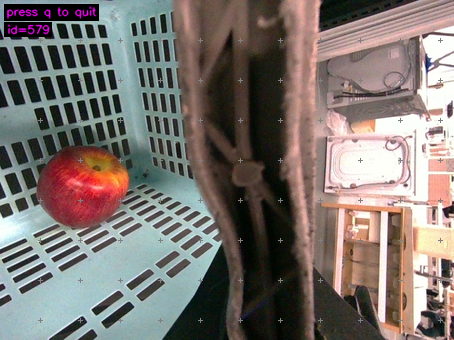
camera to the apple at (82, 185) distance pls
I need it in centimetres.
24.0 centimetres
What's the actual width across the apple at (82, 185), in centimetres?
7.2 centimetres
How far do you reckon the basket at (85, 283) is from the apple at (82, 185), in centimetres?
8.2 centimetres
